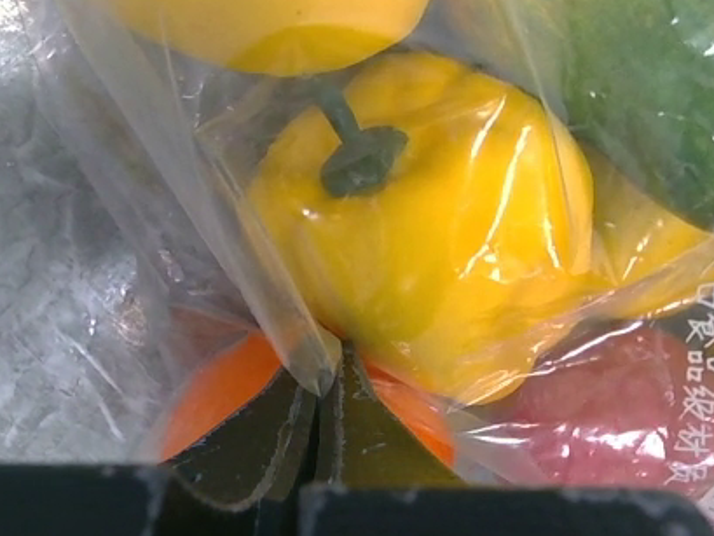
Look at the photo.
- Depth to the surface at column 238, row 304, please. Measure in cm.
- 19.9 centimetres.
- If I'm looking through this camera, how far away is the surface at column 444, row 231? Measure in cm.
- 13.6 centimetres.
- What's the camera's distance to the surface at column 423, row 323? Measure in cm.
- 14.1 centimetres.
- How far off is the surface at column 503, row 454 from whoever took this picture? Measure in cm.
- 16.6 centimetres.
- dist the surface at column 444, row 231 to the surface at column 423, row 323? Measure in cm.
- 2.0 centimetres.
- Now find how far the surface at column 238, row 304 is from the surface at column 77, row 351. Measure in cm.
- 4.6 centimetres.
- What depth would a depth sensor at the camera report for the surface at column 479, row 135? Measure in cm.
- 13.9 centimetres.
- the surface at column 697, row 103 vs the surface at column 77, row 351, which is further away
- The surface at column 77, row 351.
